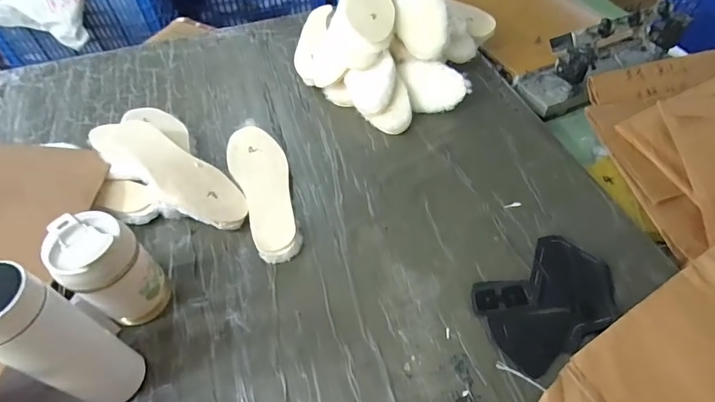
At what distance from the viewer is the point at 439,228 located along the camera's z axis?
2.051ft

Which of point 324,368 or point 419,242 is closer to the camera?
point 324,368

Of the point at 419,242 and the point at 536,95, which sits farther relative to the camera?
the point at 536,95

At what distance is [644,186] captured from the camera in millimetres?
614

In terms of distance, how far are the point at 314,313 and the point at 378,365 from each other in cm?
10.7

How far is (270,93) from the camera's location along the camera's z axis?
817 millimetres

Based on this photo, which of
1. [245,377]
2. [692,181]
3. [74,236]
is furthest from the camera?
[692,181]

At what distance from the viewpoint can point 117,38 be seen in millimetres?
1490

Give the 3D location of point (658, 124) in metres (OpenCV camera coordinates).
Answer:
(0.485, -0.124, 0.643)

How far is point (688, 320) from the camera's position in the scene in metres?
0.48

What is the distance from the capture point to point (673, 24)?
750mm

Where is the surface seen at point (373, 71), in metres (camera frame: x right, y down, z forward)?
(0.029, -0.230, 0.729)

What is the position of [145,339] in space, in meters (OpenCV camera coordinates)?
(-0.267, 0.174, 0.551)

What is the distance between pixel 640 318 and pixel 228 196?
1.881ft

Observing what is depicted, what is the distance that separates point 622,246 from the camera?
0.58m

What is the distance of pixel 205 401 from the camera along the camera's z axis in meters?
0.51

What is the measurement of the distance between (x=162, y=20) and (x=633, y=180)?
5.397ft

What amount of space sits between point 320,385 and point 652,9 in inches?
34.41

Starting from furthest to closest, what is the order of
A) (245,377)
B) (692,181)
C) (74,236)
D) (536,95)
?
(536,95)
(692,181)
(245,377)
(74,236)

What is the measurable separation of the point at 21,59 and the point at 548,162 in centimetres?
180.4

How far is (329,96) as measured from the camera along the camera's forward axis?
30.83 inches

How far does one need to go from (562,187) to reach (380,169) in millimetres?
289
